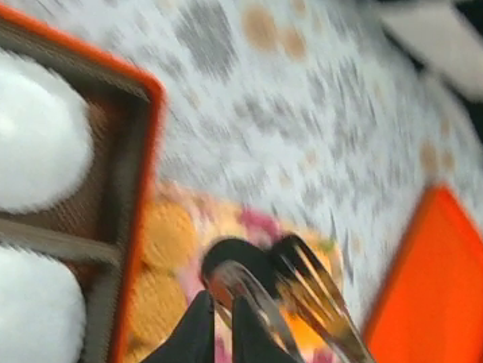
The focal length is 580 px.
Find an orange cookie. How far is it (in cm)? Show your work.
Location: (169, 230)
Opposite edges: (170, 203), (170, 269)
Size in pixels = 269 − 203 = 66 px
True size ≈ 4.5 cm
Depth = focal length × true size ÷ size in pixels = 580 × 4.5 ÷ 66 = 39.5 cm
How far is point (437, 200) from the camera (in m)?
0.640
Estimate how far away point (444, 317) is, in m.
0.632
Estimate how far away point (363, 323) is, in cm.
54.7
